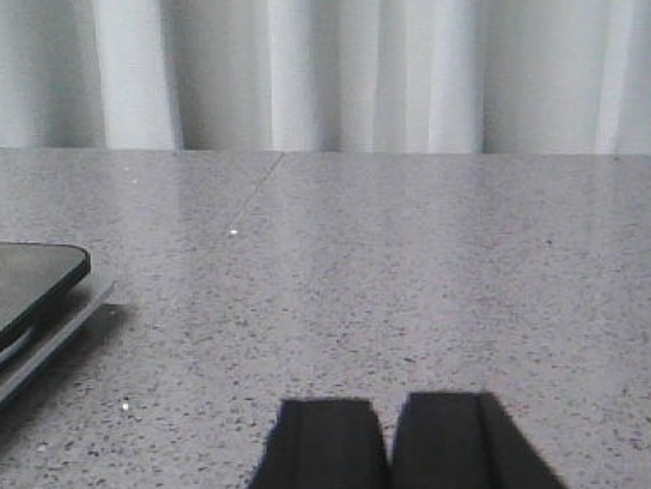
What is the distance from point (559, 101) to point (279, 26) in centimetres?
24.3

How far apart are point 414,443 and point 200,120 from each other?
0.688 meters

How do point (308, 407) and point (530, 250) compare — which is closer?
point (308, 407)

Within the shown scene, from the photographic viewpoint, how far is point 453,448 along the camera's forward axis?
9.5 cm

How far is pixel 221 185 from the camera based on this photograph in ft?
2.081

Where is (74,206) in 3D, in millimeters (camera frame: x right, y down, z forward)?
(-175, -27, 599)

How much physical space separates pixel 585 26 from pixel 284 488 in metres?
0.648

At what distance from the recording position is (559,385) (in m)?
0.346

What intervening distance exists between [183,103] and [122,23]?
0.085m

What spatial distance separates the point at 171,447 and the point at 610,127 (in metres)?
0.498

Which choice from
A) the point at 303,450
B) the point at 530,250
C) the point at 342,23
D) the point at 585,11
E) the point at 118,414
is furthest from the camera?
the point at 342,23

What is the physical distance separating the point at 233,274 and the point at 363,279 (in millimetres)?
73

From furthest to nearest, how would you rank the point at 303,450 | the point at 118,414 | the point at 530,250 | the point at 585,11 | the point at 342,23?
the point at 342,23
the point at 585,11
the point at 530,250
the point at 118,414
the point at 303,450

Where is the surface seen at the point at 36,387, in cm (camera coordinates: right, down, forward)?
(-12.0, 6.0, 36.2)

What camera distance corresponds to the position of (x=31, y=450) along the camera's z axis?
0.319 meters

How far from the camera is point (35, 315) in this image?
1.136 feet

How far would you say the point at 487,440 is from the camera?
0.095 m

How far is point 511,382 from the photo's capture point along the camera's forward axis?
0.349 meters

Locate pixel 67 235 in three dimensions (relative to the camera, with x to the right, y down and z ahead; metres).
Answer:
(-0.162, -0.006, 0.541)

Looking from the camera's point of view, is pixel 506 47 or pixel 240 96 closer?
pixel 506 47

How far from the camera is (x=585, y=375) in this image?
0.353 m

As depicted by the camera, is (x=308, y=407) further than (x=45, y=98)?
No

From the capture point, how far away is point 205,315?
422 millimetres
